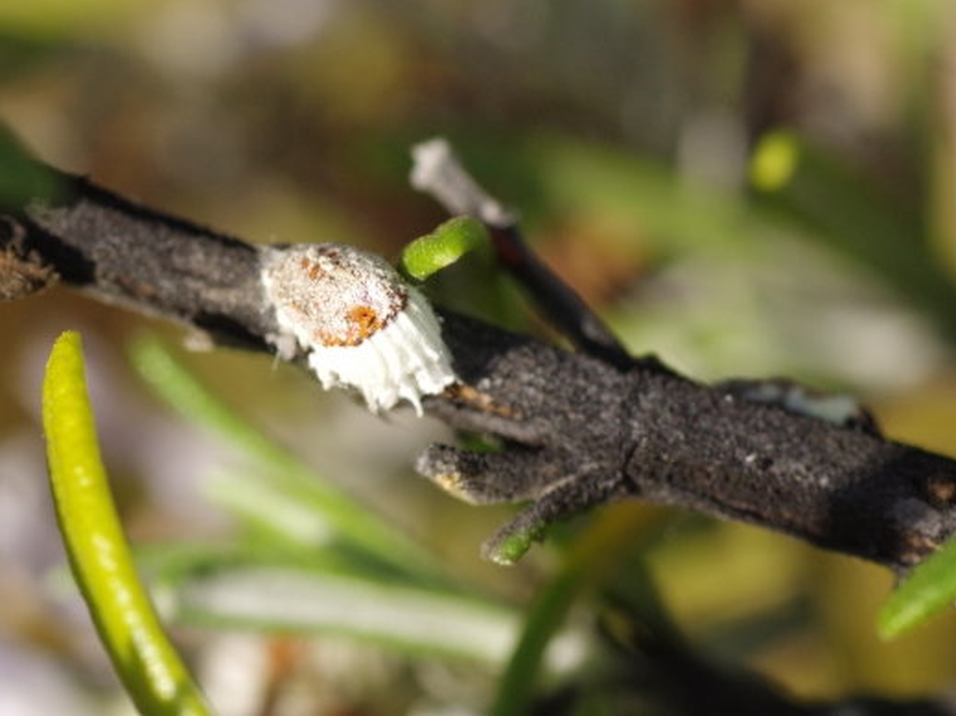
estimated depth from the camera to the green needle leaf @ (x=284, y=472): 7.5 cm.
